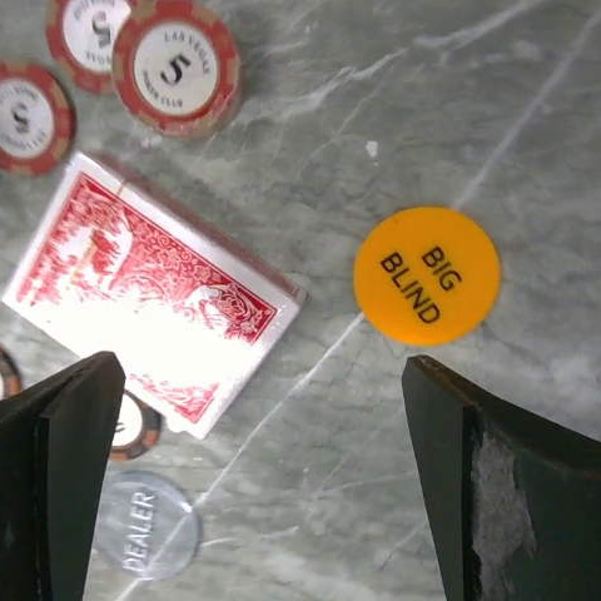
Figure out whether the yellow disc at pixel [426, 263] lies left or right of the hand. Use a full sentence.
In this image, the yellow disc at pixel [426, 263] sits on the gripper's right.
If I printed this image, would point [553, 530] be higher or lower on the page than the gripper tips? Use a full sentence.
Point [553, 530] is lower in the image.
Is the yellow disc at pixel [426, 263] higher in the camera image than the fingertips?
Yes.
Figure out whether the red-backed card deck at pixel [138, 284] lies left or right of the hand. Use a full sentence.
In this image, the red-backed card deck at pixel [138, 284] sits on the gripper's left.
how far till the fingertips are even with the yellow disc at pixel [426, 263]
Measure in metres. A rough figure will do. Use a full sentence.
Along the gripper's pointing direction, the yellow disc at pixel [426, 263] lies ahead of the fingertips by 0.05 m.
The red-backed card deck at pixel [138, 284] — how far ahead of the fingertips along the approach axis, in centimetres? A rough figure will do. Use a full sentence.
The remaining forward travel before the fingers are even with the red-backed card deck at pixel [138, 284] is 4 cm.
